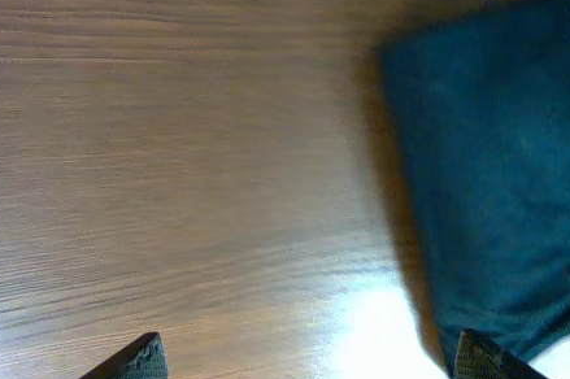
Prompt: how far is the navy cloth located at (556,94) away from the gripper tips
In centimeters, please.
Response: about 26.6 centimetres

